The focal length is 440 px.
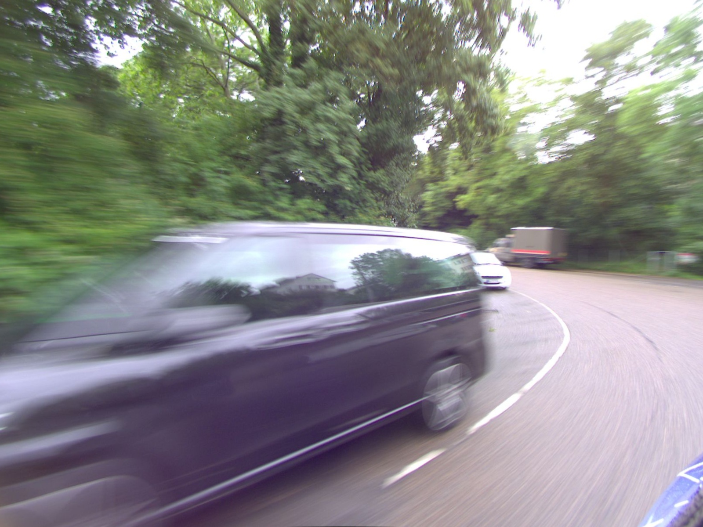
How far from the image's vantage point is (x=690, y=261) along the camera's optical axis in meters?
28.1

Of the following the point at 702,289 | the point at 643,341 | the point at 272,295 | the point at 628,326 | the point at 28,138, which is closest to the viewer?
the point at 272,295

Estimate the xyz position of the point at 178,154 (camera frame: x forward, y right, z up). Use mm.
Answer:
(11497, -4611, 2798)

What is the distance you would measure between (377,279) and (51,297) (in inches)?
98.7

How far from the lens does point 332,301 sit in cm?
403

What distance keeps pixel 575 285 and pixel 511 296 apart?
5.40m

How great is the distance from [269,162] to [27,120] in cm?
687

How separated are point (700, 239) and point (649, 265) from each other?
3.27 meters

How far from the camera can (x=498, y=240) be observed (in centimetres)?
3647

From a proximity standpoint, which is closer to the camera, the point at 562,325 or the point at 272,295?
the point at 272,295

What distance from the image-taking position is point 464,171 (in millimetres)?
46891

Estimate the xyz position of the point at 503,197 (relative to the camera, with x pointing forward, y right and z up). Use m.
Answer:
(36.27, 12.58, 5.21)

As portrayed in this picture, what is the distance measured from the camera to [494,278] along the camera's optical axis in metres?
16.9

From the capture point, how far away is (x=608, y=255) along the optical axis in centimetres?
3400

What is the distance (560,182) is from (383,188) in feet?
86.1

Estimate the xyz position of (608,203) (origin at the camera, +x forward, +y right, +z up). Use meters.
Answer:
(33.73, 19.66, 4.46)

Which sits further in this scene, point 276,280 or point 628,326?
point 628,326

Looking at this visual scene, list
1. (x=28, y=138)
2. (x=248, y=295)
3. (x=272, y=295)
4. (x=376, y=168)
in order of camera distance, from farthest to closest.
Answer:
(x=376, y=168), (x=28, y=138), (x=272, y=295), (x=248, y=295)

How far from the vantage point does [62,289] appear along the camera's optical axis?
10.9 ft

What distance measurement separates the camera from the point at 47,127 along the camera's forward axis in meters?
5.38

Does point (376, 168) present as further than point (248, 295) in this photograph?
Yes

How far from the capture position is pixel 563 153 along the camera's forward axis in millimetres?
32749

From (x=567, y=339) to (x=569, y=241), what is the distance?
105ft
